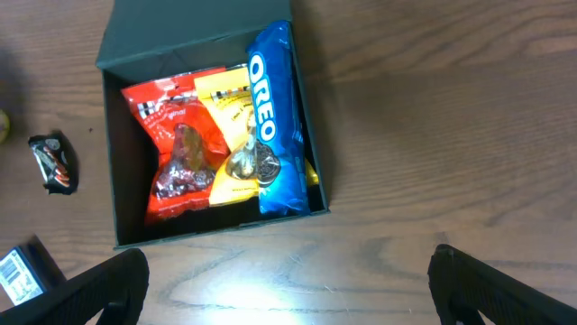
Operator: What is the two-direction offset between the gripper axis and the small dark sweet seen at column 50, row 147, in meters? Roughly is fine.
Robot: left by 0.29 meters; down by 0.06 meters
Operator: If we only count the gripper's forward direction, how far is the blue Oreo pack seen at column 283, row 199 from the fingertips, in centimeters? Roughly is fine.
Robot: roughly 14 centimeters
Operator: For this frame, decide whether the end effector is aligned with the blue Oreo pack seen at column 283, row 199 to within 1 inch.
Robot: no
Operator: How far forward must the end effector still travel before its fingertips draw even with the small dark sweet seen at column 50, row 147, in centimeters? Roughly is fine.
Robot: roughly 25 centimeters
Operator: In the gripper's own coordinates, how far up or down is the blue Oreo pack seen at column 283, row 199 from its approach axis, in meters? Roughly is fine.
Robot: down by 0.06 meters
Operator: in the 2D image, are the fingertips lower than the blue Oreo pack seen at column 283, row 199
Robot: yes
